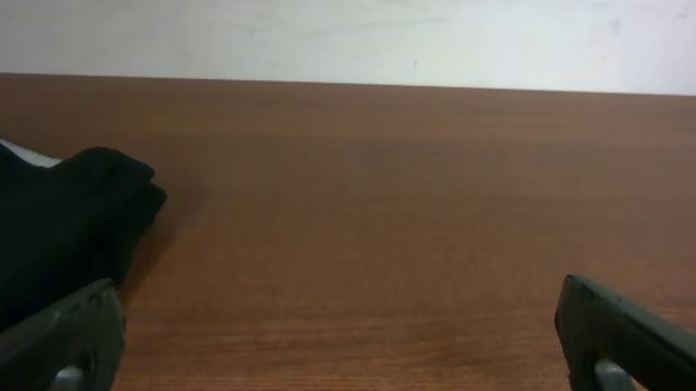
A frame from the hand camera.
- what depth is the garment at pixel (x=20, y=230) at
- 270 mm, roughly.
- What left-right shift would put the TCP in line with the garment?
- For the garment: 196 mm to the left.
